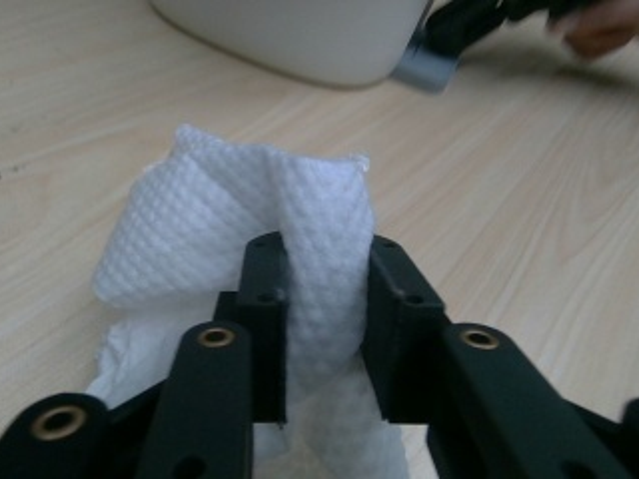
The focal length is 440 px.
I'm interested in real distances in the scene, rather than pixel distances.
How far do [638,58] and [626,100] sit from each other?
9.4 cm

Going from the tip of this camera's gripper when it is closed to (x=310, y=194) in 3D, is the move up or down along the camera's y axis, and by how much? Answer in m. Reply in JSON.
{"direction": "up", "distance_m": 0.018}

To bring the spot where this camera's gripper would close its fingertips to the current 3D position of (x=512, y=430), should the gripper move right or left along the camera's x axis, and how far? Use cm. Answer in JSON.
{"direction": "right", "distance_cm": 2.4}

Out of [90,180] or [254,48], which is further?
[254,48]

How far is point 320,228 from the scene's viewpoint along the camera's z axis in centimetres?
9.7

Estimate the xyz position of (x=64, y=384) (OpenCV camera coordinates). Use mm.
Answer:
(-75, 43, 122)

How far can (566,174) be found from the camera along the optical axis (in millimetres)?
261

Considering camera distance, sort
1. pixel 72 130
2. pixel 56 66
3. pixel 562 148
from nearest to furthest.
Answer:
pixel 72 130 → pixel 56 66 → pixel 562 148

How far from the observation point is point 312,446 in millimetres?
99

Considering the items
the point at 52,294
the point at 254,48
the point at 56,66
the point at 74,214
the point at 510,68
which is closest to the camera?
the point at 52,294

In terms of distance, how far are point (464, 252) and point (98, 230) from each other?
15.6 cm

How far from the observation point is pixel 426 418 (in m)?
0.08

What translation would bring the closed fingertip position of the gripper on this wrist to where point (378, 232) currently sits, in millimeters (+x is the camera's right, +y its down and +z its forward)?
(26, -11, 82)

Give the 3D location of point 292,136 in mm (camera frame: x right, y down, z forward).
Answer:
(-14, -53, 224)

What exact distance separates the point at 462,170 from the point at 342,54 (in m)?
0.09

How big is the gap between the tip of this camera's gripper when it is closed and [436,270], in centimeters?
9.2

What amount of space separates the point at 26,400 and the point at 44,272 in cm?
4.5

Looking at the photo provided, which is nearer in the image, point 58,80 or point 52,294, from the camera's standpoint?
point 52,294

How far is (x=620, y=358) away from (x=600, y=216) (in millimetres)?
88

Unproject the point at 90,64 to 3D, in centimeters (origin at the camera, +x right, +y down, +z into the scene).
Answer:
(-12.2, -9.4, 22.1)

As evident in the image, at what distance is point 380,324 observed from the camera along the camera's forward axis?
0.09 m

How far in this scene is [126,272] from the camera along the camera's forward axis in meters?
0.10

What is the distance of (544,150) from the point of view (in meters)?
0.27

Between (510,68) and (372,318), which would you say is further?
(510,68)

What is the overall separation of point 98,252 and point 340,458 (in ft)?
0.37

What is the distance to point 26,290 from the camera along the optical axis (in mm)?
139

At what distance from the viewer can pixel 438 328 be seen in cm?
7.8
